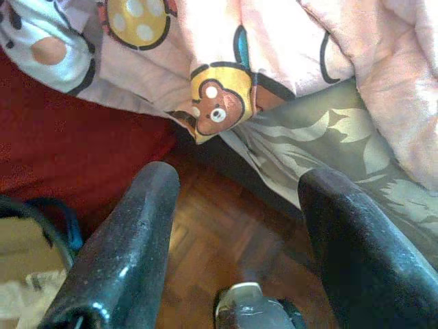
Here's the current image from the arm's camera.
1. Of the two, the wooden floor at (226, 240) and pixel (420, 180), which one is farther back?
wooden floor at (226, 240)
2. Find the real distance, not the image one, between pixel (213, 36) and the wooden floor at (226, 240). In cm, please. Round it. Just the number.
48
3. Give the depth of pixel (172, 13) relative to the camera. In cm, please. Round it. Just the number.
23
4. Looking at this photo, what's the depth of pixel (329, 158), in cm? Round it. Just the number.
30
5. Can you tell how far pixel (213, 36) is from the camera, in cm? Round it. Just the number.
21
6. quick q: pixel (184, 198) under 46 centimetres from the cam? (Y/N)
N.
